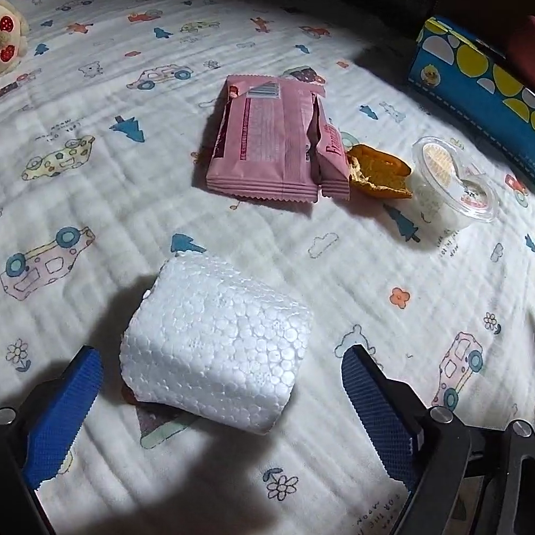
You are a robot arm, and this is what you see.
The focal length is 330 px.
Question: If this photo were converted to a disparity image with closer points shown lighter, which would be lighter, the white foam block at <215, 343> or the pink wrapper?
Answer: the white foam block

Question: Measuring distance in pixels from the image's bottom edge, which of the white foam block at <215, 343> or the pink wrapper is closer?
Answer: the white foam block

